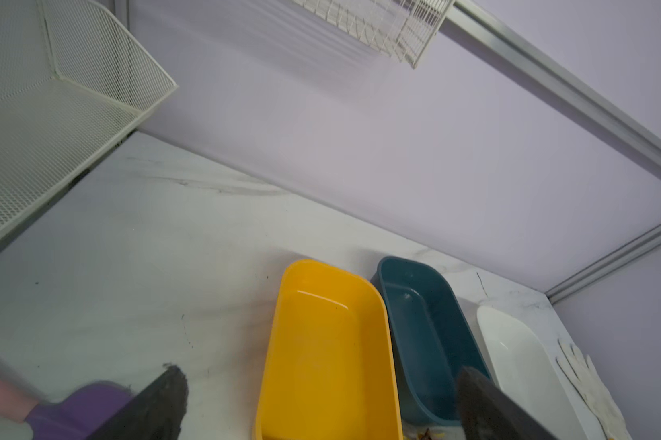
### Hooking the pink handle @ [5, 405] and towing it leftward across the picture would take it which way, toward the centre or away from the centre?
Away from the centre.

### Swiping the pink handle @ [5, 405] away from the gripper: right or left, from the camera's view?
Left.

